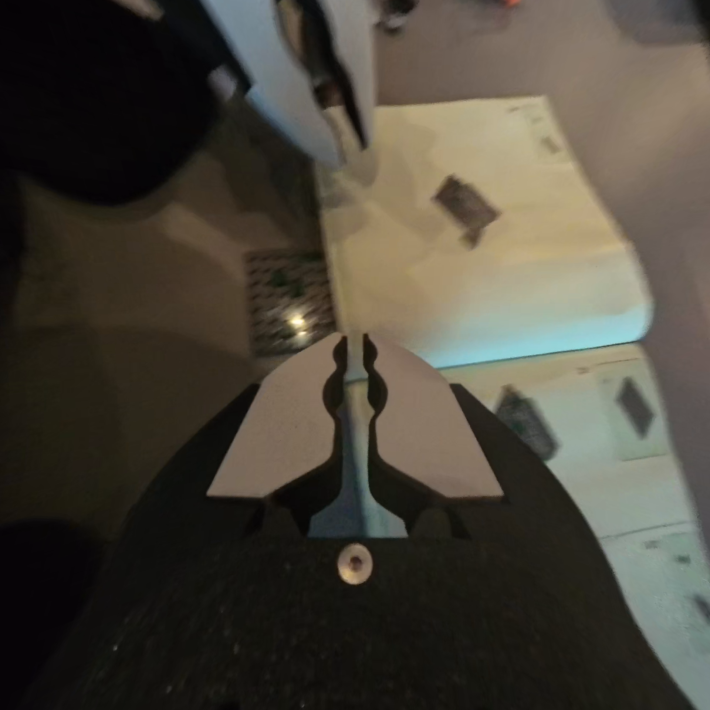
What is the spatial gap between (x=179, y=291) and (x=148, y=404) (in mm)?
66

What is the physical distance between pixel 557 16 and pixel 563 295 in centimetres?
25.6

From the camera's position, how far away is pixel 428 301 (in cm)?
16.4

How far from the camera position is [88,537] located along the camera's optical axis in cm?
14.5

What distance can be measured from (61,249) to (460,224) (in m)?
0.239

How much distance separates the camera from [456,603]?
0.045 m

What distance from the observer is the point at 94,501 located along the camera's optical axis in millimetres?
150

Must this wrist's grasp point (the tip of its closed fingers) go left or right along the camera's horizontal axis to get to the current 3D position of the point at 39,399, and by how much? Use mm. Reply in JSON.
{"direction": "left", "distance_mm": 168}

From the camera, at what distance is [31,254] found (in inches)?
6.84

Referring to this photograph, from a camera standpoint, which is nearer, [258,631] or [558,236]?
[258,631]

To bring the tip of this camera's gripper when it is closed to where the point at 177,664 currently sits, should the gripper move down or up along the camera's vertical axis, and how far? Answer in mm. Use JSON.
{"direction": "down", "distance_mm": 50}

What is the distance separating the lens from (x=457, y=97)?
21.7cm

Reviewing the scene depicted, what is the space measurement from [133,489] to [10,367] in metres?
0.096

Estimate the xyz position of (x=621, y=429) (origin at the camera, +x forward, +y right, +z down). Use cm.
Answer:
(16.9, 15.2, 4.2)

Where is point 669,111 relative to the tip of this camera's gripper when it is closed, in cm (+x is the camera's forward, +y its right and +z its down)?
(8.3, 23.9, -17.7)

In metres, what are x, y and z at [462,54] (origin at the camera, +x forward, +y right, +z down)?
(0.226, 0.082, -0.228)

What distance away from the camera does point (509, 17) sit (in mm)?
237

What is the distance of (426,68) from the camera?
22.1 centimetres

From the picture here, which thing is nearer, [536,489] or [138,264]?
[536,489]

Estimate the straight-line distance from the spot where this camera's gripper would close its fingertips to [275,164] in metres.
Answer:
0.139

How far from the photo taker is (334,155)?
162mm

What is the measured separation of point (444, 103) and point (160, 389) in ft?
0.882

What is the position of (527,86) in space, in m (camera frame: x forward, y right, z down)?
(0.223, 0.129, -0.201)

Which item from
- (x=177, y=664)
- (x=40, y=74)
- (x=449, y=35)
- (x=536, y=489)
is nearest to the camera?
(x=177, y=664)

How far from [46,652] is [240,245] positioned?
8.10 inches

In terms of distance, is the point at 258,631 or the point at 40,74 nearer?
the point at 258,631

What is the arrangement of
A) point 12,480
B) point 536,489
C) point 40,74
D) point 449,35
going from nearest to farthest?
point 536,489, point 12,480, point 40,74, point 449,35
